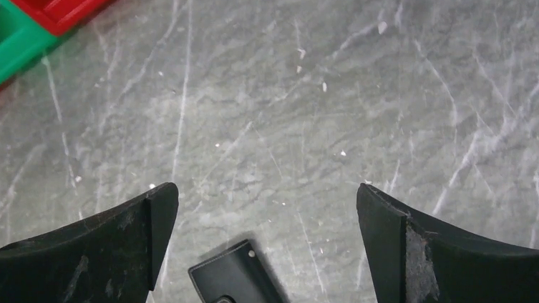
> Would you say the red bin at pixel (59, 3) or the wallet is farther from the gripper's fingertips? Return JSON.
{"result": "red bin"}
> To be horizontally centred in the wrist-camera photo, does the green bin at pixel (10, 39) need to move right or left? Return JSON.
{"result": "right"}
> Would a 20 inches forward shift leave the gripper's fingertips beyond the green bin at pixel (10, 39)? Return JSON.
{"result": true}
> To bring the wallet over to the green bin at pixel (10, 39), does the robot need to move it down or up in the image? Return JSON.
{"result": "up"}
